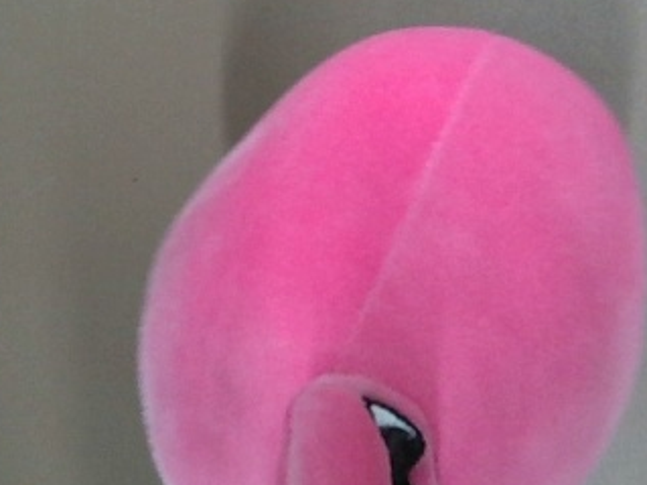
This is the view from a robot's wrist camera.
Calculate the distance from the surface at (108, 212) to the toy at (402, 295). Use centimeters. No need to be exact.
Roughly 21cm.
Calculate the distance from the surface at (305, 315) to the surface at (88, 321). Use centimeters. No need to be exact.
Roughly 23cm.
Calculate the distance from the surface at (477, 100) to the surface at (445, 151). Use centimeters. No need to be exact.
Roughly 2cm.
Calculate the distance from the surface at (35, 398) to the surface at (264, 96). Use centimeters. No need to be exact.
Roughly 19cm.
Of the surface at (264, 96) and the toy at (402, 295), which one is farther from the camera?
Looks like the surface at (264, 96).
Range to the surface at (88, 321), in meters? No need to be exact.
Its depth is about 0.37m.
